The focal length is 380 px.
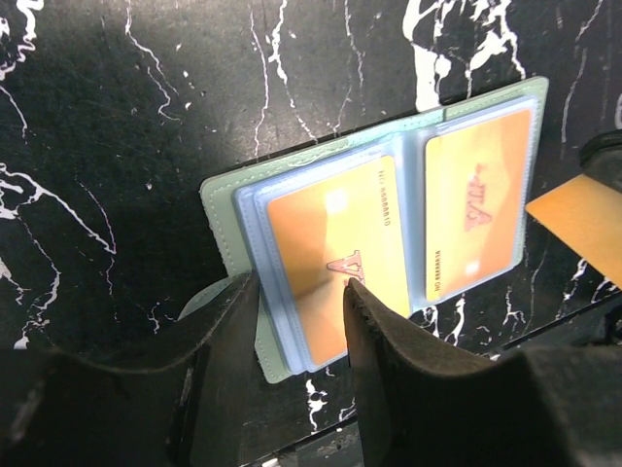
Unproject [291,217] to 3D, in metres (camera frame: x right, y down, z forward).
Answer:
(-0.005, -0.007, 0.141)

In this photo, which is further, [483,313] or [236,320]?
[483,313]

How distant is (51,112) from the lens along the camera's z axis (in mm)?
107

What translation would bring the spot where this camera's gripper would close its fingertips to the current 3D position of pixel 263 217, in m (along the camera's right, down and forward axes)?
(-0.013, -0.026, -0.012)

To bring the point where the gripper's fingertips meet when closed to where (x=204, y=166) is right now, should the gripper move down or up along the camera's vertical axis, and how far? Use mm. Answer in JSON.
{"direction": "up", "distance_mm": 43}

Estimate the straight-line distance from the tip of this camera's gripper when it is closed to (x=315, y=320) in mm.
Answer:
25

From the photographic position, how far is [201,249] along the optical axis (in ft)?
0.469

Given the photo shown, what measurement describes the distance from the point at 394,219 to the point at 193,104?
0.298 ft

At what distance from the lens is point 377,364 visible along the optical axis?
0.076 meters

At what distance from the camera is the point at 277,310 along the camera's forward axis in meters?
0.157

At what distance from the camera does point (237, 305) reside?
0.111 metres

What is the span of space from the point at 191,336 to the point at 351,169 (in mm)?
86

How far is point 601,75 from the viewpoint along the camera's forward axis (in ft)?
0.619

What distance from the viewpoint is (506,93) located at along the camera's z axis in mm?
167

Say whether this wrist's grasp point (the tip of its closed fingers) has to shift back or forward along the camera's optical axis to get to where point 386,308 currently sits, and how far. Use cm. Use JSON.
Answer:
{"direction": "back", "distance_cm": 4.2}

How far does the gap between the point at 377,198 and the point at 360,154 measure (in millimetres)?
20

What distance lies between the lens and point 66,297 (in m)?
0.130

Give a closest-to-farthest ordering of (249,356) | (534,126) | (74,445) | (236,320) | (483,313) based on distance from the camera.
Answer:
(74,445) → (236,320) → (249,356) → (534,126) → (483,313)

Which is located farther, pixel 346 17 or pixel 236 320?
pixel 346 17

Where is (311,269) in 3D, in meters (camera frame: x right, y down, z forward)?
(0.003, 0.014, 0.154)

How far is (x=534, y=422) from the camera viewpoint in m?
0.031

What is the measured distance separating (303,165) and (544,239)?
17.2cm

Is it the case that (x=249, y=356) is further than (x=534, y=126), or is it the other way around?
(x=534, y=126)

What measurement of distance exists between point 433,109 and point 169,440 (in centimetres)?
15.0

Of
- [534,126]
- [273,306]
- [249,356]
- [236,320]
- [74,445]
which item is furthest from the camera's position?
[534,126]

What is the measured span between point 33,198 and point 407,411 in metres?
0.119

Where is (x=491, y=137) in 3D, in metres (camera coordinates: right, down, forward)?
(0.082, -0.043, 0.165)
